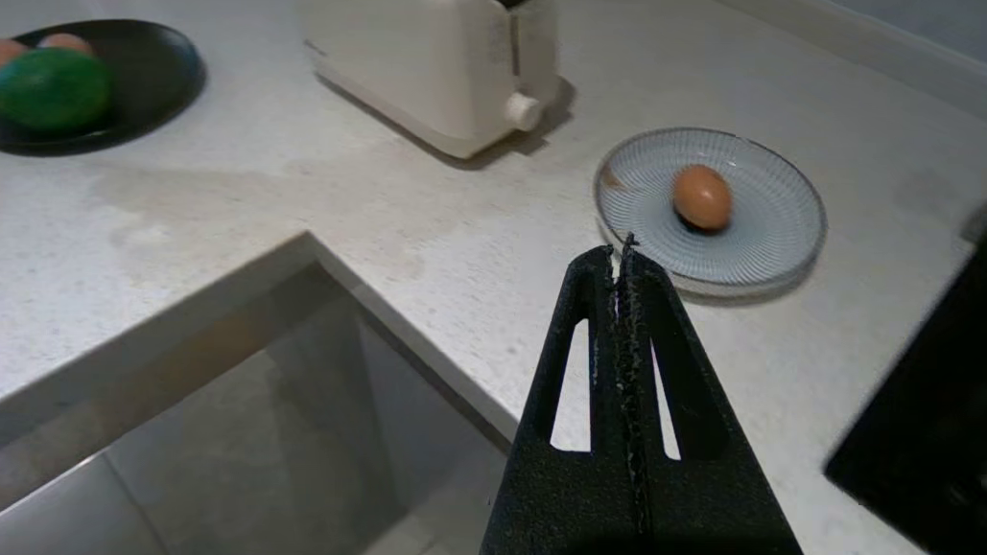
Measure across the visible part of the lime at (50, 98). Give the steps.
True size ~ 6.7 cm
Edges: (50, 48), (50, 130)
Apparent size = 130 - 48 = 82 px
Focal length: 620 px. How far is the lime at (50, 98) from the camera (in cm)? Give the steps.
Distance = focal length * true size / apparent size = 620 * 6.7 / 82 = 50.7 cm
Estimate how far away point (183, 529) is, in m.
1.210
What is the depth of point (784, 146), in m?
0.596
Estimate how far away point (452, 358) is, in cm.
41.8
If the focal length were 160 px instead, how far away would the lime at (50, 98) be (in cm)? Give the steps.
Distance = focal length * true size / apparent size = 160 * 6.7 / 82 = 13.1 cm
